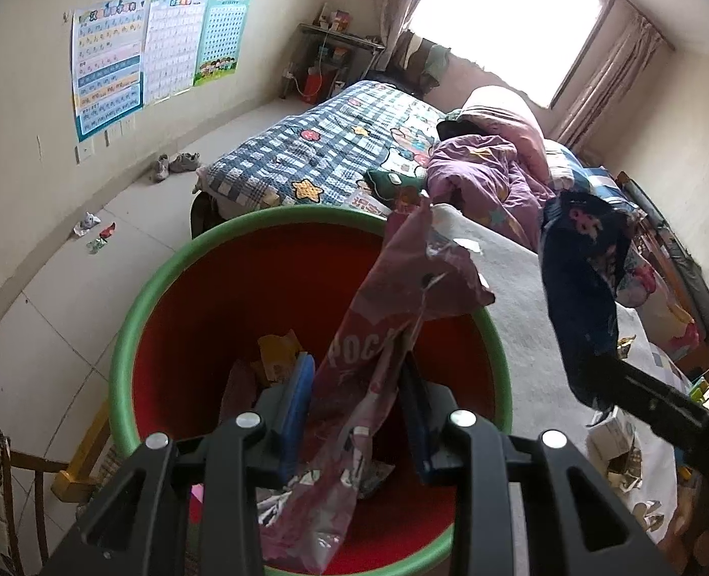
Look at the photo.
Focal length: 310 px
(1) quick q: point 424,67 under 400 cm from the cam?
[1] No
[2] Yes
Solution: [2]
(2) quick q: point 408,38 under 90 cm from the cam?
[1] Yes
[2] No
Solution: [2]
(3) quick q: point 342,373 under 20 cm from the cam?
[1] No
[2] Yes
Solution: [2]
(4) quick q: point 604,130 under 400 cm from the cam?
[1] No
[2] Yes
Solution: [2]
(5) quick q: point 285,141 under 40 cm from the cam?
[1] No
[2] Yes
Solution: [1]
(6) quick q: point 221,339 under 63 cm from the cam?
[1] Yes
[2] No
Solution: [1]
